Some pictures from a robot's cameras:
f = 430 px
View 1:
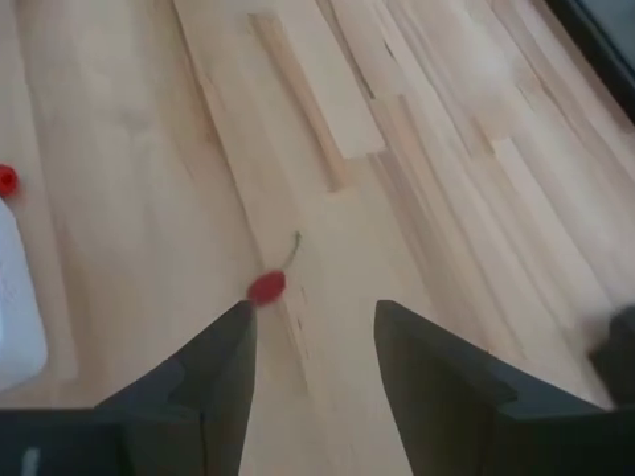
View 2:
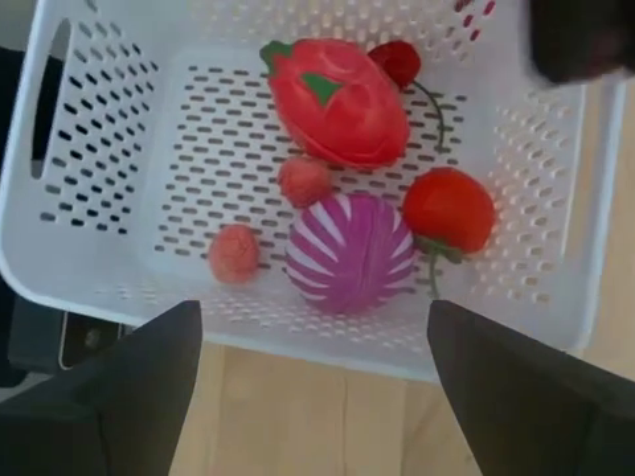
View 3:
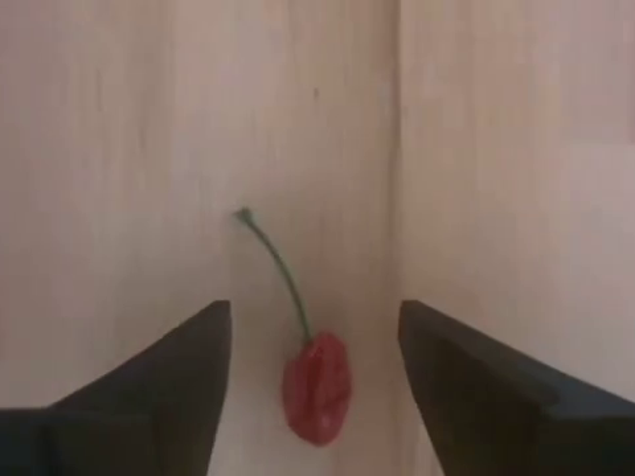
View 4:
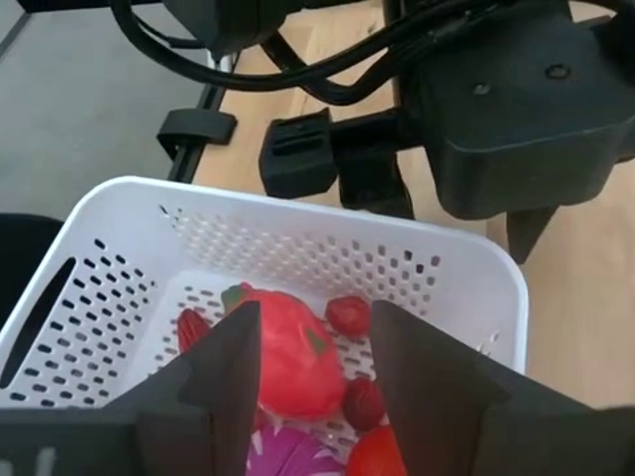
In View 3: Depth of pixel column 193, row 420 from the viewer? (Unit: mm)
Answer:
Pixel column 193, row 420 sits about 71 millimetres away.
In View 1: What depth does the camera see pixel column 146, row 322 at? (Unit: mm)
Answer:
284 millimetres or so.
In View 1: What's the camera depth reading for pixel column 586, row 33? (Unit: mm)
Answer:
Approximately 462 millimetres.
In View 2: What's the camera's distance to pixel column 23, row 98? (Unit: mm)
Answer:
Pixel column 23, row 98 sits about 144 millimetres away.
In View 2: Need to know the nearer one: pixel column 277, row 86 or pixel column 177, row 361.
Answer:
Pixel column 177, row 361 sits closer.
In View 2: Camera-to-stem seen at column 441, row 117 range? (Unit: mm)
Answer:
Roughly 222 millimetres from the viewpoint.
